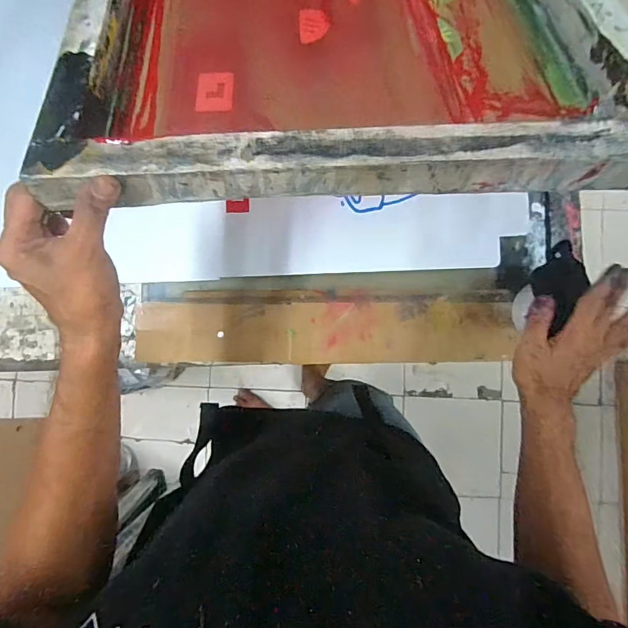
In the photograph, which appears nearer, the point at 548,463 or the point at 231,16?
the point at 231,16

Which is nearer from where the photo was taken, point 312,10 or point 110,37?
point 110,37

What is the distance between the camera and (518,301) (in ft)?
1.94

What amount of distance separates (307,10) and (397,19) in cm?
8.5

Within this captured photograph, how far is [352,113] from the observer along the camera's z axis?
0.35m

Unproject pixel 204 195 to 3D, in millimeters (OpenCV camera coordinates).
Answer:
(-78, -85, 297)

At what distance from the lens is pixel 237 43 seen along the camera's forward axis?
377 mm

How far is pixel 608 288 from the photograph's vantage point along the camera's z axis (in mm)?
480

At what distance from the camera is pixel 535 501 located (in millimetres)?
474

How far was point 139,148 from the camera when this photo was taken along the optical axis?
27.5 centimetres

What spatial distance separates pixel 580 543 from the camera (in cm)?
44.8

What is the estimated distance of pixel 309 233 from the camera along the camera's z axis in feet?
1.88

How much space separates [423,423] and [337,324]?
959 mm

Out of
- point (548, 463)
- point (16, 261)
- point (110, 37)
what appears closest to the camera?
point (16, 261)

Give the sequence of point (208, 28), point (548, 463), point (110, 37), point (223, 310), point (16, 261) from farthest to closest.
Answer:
point (223, 310)
point (548, 463)
point (208, 28)
point (110, 37)
point (16, 261)

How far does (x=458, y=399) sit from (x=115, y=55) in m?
1.30

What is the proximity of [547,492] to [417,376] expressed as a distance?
3.096 feet

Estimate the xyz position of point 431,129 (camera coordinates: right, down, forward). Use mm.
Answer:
(78, -126, 294)

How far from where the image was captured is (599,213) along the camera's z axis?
1346mm

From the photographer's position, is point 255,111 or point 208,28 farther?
point 208,28

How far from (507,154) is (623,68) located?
0.13 m

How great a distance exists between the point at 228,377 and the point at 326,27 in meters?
1.09

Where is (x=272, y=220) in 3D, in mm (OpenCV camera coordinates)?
(-57, -125, 564)
